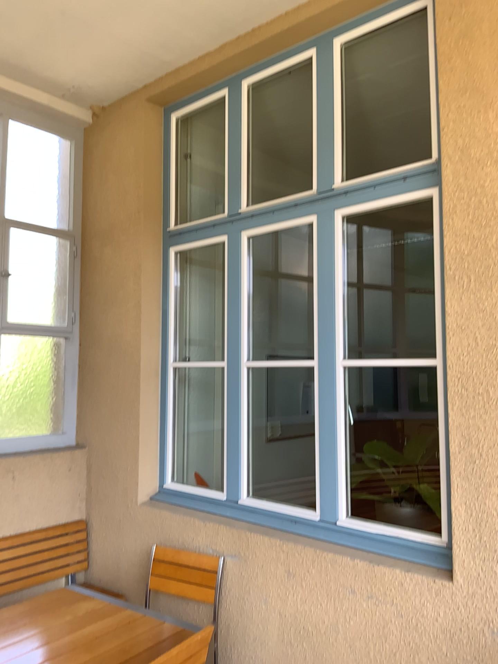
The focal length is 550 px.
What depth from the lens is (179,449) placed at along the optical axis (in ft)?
12.2

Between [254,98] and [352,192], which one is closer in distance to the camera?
[352,192]

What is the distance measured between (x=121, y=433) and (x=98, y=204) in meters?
1.56

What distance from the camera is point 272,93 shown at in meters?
3.58

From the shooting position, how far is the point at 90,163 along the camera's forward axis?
155 inches

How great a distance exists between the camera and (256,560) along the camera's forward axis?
272cm

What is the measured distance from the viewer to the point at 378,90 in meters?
3.50

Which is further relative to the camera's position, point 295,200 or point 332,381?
point 295,200

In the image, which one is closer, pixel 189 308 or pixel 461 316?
pixel 461 316

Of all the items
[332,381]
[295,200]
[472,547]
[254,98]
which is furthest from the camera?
[254,98]

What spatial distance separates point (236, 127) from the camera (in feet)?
10.9

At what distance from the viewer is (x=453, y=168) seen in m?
2.18

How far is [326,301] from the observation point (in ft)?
8.84

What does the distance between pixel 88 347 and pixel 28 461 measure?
81 centimetres

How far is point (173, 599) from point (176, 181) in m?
2.63

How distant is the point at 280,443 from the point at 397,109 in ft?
8.84

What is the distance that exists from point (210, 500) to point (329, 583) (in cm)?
87

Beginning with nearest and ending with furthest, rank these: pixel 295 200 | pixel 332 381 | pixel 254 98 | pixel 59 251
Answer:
1. pixel 332 381
2. pixel 295 200
3. pixel 254 98
4. pixel 59 251

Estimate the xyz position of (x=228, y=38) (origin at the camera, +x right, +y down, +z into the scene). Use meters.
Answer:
(-0.11, -1.56, 3.03)

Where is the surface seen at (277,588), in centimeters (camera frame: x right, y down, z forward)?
(14, 125, 262)

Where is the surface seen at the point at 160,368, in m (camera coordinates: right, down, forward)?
(-0.54, 0.27, 3.44)

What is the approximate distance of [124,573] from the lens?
11.1 feet

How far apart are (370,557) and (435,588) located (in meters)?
0.30
